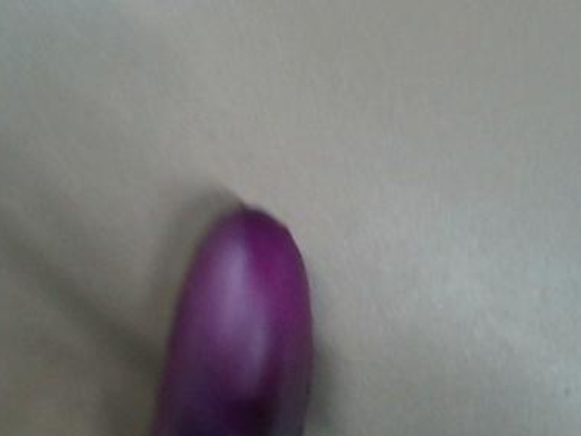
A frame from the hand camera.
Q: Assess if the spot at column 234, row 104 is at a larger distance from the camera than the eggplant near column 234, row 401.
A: Yes
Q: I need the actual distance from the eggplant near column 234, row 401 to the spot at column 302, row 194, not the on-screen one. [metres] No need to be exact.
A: 0.06 metres
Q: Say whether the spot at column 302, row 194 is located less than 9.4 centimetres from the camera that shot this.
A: No
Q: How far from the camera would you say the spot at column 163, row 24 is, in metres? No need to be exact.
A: 0.17 metres
